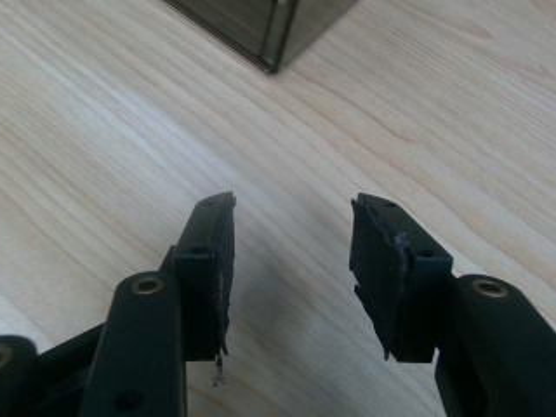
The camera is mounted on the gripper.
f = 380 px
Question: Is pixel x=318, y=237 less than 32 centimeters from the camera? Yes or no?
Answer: yes

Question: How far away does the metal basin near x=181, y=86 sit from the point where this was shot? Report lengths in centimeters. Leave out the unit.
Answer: not found

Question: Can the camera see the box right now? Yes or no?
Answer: yes

